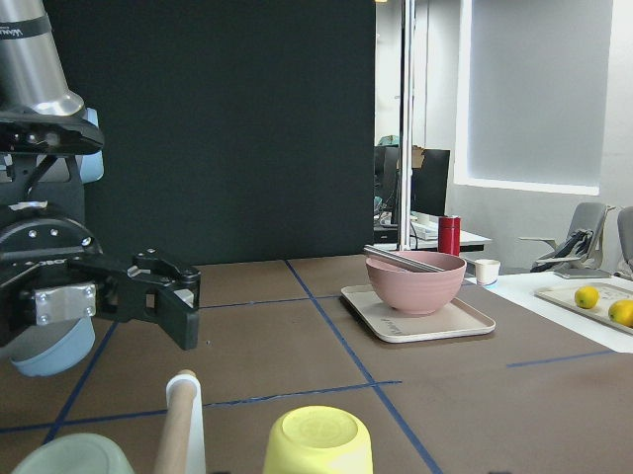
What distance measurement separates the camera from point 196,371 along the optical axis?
0.671 metres

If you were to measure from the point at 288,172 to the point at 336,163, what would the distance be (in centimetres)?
15.7

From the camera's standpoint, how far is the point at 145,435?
51.8 centimetres

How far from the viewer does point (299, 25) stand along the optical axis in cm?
134.1

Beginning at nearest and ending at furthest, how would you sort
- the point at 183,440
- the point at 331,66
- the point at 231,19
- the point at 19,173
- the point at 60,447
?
the point at 183,440
the point at 60,447
the point at 19,173
the point at 231,19
the point at 331,66

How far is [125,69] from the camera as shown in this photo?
125.4 centimetres

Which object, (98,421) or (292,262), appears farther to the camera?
(292,262)

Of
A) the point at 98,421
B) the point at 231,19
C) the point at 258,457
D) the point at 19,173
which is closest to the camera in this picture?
the point at 19,173

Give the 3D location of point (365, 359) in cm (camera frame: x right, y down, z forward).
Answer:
(7.3, 19.2, 70.3)

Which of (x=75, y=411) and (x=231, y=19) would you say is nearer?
(x=75, y=411)

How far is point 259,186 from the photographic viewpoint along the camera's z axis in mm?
1378

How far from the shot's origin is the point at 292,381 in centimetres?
63.9

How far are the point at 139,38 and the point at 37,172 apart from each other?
1.112 metres

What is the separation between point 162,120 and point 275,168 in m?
0.345

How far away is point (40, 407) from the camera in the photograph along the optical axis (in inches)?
22.75

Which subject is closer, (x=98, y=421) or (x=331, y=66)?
(x=98, y=421)

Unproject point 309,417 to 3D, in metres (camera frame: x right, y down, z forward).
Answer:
(-0.005, 0.100, 0.252)

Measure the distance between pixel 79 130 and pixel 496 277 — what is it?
1.291m

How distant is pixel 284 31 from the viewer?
1333 millimetres

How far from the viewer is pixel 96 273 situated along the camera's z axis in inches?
10.67

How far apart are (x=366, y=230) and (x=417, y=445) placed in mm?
1027

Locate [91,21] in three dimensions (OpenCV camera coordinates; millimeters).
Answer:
(-605, -574, 1219)

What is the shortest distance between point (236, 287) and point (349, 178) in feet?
1.813
